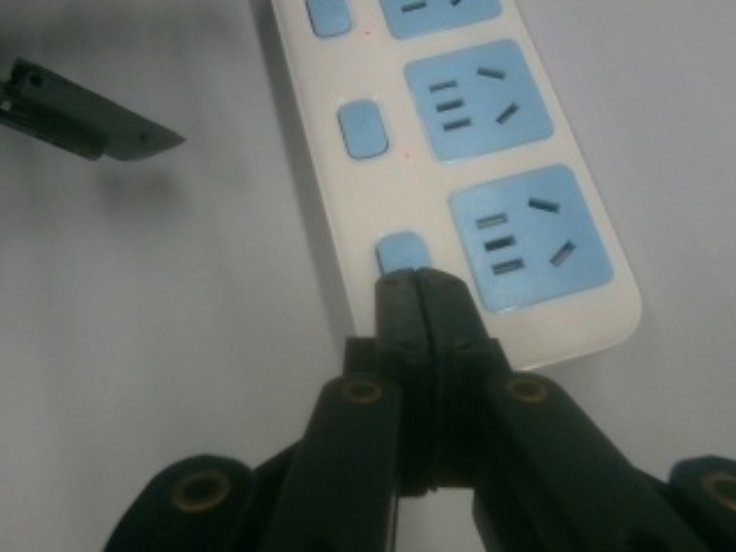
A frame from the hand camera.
What is the distance between the point at [548, 362] and the point at [509, 332], measured point to point? Report lengths in inches. Digits only.
0.5

What's the distance from my viewpoint to the point at [212, 40]? Report lengths in inches. Digits only.
7.3

Report the depth value at the point at [730, 31]. Report lengths in inches. Digits only.
7.0

How far away does the point at [497, 31] sit from the point where this was shot? Report lengths in inches. Digits only.
5.7

I'd like to know how much farther the point at [79, 320] is than the point at [509, 332] from where the camera is. Report lengths in inches. Digits only.
1.4

